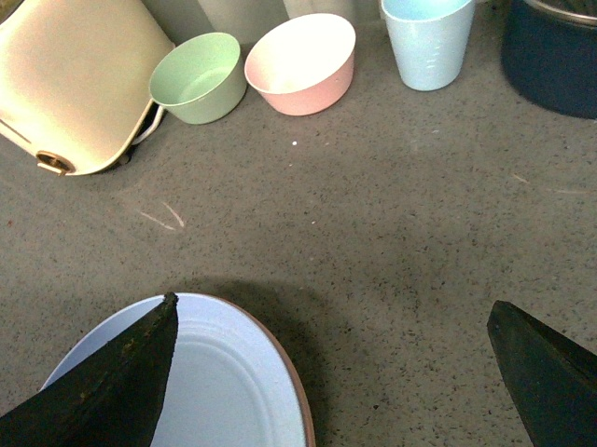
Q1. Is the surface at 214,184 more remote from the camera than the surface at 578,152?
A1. yep

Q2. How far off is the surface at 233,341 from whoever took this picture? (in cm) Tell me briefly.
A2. About 26.5 centimetres.

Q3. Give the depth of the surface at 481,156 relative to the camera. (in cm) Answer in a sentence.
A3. The camera is 30.3 centimetres from the surface at 481,156.

